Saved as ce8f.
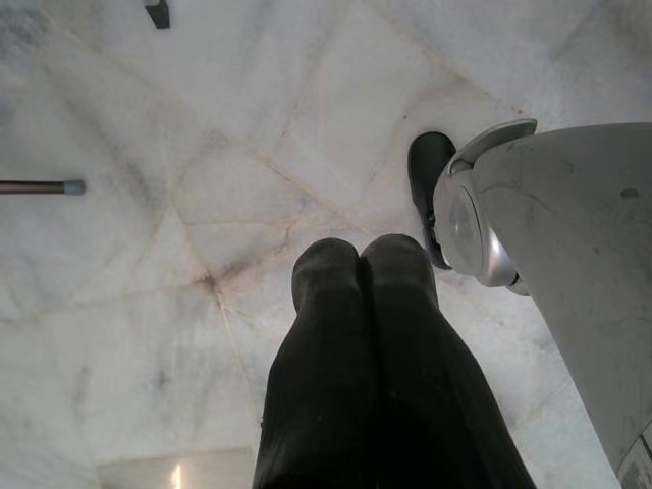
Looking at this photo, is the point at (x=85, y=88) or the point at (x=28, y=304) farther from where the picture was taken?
the point at (x=28, y=304)
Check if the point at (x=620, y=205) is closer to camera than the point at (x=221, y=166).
yes
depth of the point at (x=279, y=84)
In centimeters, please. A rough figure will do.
58 cm
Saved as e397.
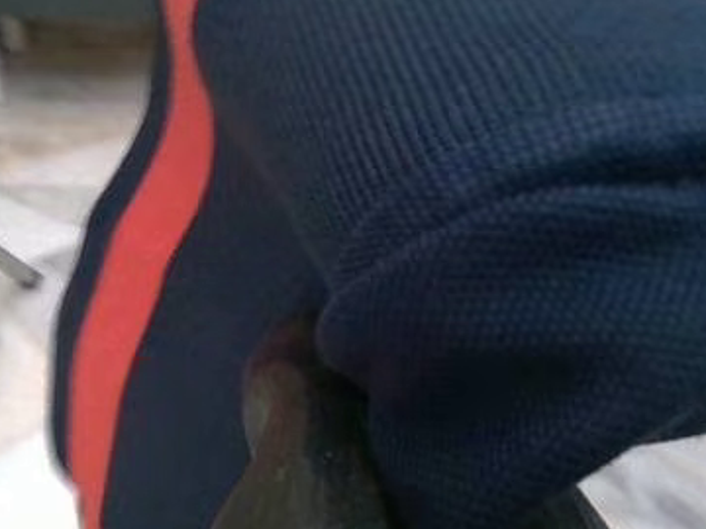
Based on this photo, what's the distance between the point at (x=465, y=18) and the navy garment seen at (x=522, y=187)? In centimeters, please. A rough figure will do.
2 cm
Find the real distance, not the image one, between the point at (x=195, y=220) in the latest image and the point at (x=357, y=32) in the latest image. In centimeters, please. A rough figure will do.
7 cm
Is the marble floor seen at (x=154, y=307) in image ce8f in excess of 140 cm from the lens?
no
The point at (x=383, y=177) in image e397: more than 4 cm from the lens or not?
yes
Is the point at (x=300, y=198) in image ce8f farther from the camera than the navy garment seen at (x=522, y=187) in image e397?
yes
